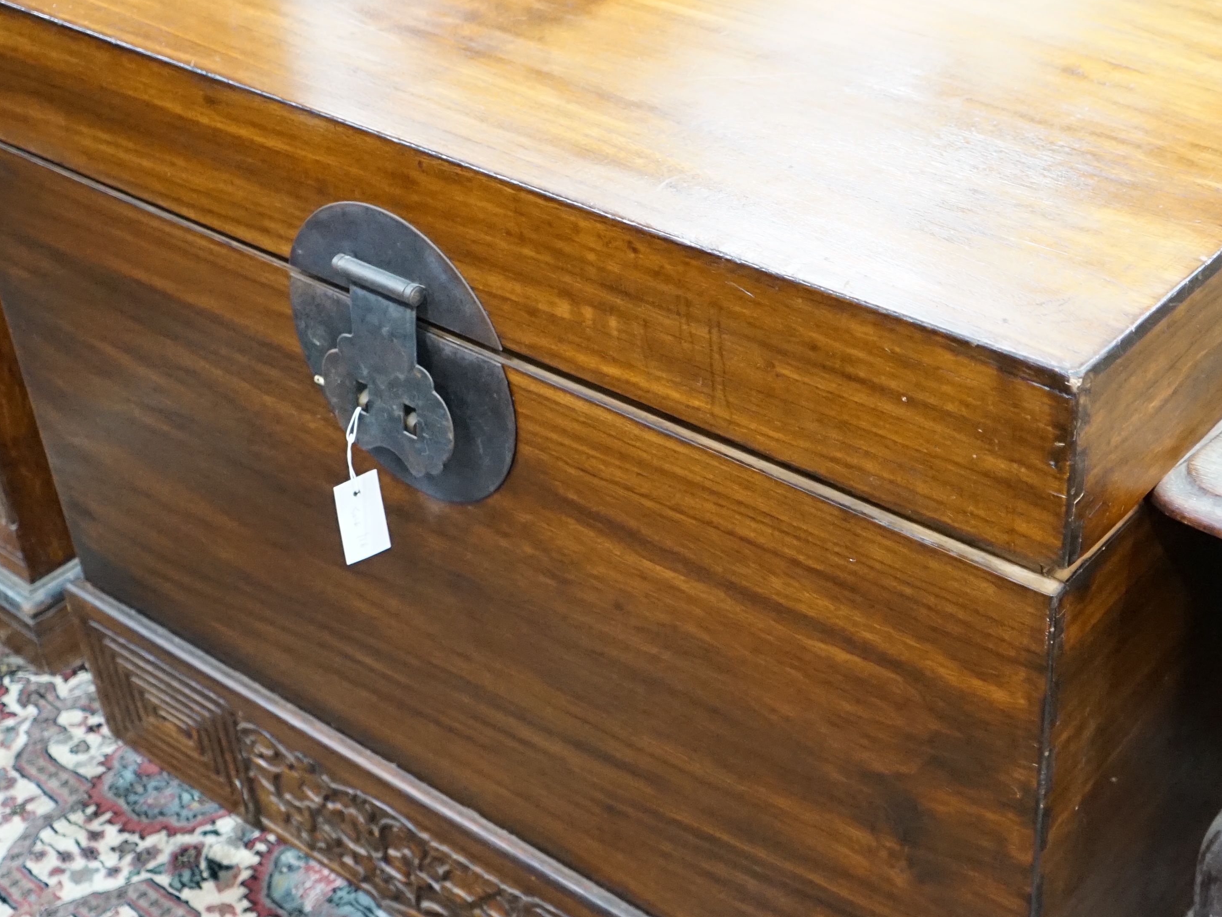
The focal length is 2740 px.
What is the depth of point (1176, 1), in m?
1.824
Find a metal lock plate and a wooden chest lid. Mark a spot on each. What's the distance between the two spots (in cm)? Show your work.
Metal lock plate: at (402, 350), depth ≈ 180.3 cm
Wooden chest lid: at (754, 117), depth ≈ 173.1 cm
Offset across the image ≈ 27.1 cm
Depth offset = 180.3 − 173.1 = 7.2 cm
Distance = √(offset across the image² + depth offset²) = √(27.1² + 7.2²) = 28.0 cm
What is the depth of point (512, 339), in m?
1.757
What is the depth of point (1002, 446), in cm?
153.9
